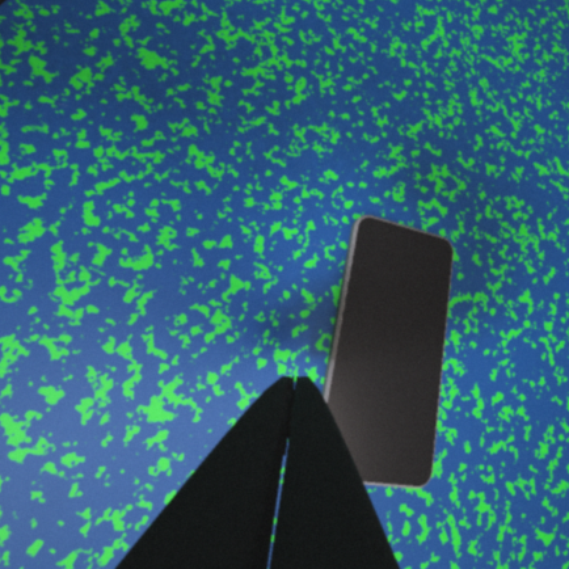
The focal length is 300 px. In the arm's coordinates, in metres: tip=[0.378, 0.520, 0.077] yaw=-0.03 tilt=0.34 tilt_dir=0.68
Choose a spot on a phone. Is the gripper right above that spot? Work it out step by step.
Phone: at (390, 350)
Going straight down, the gripper lands at: (285, 371)
Error right in the picture ≈ 0.061 m
Error up in the picture ≈ 0.011 m
Picture right, in the arm's axes = (cos(yaw), sin(yaw)) = (cos(-0.03), sin(-0.03)) = (1.000, -0.030)
Picture up, in the arm's axes = (-sin(yaw), cos(yaw)) = (0.030, 1.000)
Move = error right · picture right + error up · picture up = 0.061 · (1.000, -0.030) + 0.011 · (0.030, 1.000) = (0.061, 0.009) m
New position = tip + move = (0.378, 0.520) + (0.061, 0.009) = (0.439, 0.529) m
Distance to move = √(0.061² + 0.009²) = 0.062 m
Lined up (within 0.02 m)? 0.062 ≥ 0.02, so no
